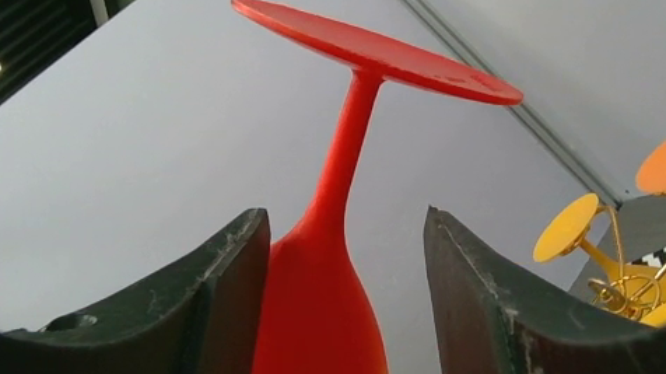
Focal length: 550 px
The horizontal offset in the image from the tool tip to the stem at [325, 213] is 5 mm left.
